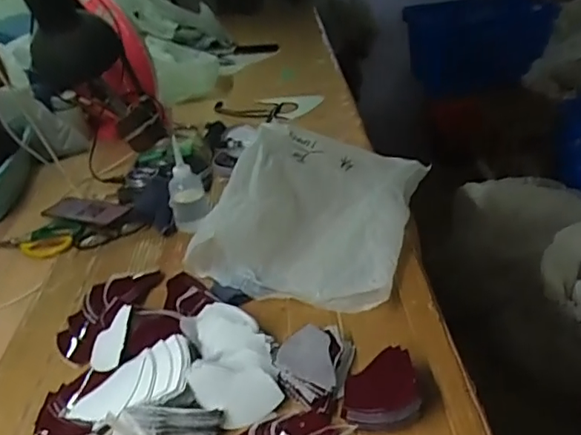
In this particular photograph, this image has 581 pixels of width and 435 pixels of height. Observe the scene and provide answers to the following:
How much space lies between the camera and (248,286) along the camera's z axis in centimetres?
82.0

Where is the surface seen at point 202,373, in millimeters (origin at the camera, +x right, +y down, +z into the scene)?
(-101, 179, 638)

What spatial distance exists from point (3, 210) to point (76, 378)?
51.6 cm

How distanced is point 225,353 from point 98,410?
0.16 m

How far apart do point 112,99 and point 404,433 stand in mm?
899

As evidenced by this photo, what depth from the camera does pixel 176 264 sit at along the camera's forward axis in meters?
0.93

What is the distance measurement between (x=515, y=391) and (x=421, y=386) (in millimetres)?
979

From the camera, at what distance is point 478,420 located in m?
0.60

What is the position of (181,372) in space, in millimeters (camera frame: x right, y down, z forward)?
(-126, 179, 641)

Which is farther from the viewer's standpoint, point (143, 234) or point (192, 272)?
point (143, 234)

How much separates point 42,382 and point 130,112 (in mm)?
648

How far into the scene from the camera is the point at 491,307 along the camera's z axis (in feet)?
5.22

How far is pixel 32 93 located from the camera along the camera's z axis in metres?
1.31

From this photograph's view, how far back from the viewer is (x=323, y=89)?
71.30 inches

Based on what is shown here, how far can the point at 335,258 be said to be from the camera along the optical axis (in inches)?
33.74

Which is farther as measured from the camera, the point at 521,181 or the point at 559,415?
the point at 521,181

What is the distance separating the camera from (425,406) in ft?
2.00

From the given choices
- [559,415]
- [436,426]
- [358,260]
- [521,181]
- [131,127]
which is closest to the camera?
[436,426]

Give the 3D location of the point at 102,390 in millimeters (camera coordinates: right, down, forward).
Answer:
(-226, 208, 669)

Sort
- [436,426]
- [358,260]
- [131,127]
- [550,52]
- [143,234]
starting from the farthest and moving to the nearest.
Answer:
1. [550,52]
2. [131,127]
3. [143,234]
4. [358,260]
5. [436,426]

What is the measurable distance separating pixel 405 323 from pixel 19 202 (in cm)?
81.6

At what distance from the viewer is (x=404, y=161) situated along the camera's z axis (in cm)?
112.1

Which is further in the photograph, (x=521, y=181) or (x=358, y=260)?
(x=521, y=181)
